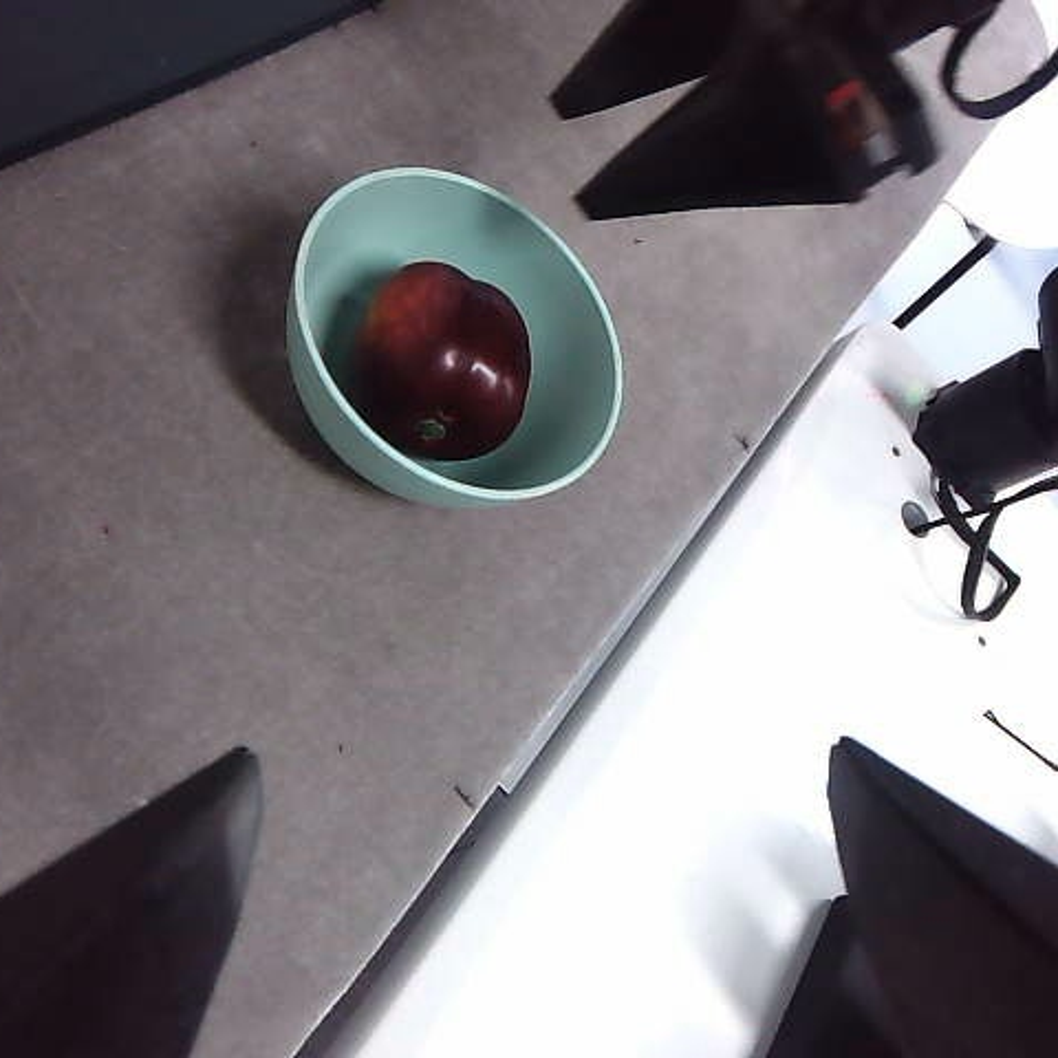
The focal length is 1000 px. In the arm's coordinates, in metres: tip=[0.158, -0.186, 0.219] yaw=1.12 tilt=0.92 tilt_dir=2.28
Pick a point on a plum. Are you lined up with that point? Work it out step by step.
Plum: pixel (448, 360)
Where the gripper would land, going straight down: (217, 915)
Gap right in the picture ~ 0.037 m
Gap up in the picture ~ 0.163 m
Picture right, in the arm's axes = (cos(yaw), sin(yaw)) = (cos(1.12), sin(1.12)) = (0.436, 0.900)
Picture up, in the arm's axes = (-sin(yaw), cos(yaw)) = (-0.900, 0.436)
Move = gap right * picture right + gap up * picture up = 0.037 * (0.436, 0.900) + 0.163 * (-0.900, 0.436) = (-0.131, 0.104) m
New position = tip + move = (0.158, -0.186) + (-0.131, 0.104) = (0.027, -0.082) m
Length of the move = sqrt((-0.131)**2 + 0.104**2) = 0.167 m
Lined up (within 0.02 m)? 0.167 >= 0.02, so no
